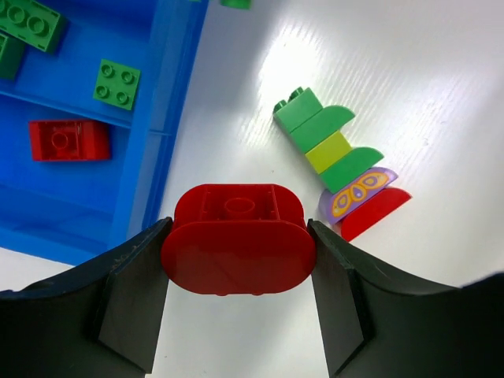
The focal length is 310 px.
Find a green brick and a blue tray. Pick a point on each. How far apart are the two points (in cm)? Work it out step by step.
Green brick: pixel (116, 87), depth ≈ 23.6 cm
Blue tray: pixel (67, 212), depth ≈ 24.5 cm
Difference across the image ≈ 10.6 cm
Depth difference = 24.5 - 23.6 = 0.9 cm
Straight-line distance = √(difference across the image² + depth difference²) = √(10.6² + 0.9²) = 10.6 cm
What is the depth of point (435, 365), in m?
0.051
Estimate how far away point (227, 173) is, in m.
0.266
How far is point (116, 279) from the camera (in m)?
0.085
